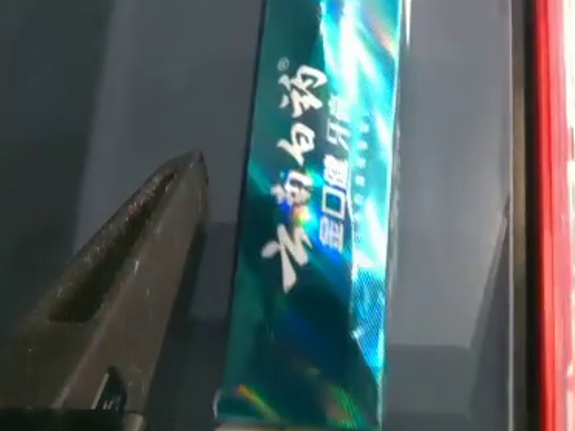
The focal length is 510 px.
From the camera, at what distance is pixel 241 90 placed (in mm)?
171

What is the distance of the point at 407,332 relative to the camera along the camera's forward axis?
6.13 inches

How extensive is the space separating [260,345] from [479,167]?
90 mm

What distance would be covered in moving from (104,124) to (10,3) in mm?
58

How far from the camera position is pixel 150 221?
4.08 inches

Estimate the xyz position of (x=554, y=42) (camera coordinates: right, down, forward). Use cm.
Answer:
(8.7, -5.7, 15.1)

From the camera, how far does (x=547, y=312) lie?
0.482ft

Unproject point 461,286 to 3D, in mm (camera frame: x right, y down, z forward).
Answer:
(55, 23, 153)

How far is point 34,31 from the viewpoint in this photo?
0.186m

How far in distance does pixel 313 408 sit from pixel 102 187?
0.337 feet

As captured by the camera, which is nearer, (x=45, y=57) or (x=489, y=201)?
(x=489, y=201)

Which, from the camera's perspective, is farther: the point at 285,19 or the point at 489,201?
the point at 489,201

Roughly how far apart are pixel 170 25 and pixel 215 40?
17mm

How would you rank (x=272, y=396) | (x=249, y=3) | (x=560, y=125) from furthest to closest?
(x=249, y=3) → (x=560, y=125) → (x=272, y=396)

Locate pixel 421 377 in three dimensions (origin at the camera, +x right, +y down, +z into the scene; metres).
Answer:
(0.042, 0.050, 0.152)

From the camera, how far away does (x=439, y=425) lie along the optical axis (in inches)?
5.81

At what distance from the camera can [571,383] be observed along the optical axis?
144 mm

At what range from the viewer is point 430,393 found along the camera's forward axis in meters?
0.151

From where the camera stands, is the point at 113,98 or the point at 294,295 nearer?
the point at 294,295

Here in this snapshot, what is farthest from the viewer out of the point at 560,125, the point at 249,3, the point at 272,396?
the point at 249,3

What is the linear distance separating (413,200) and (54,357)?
0.114 metres

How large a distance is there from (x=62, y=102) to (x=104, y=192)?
0.035m

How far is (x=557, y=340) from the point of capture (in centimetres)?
14.5
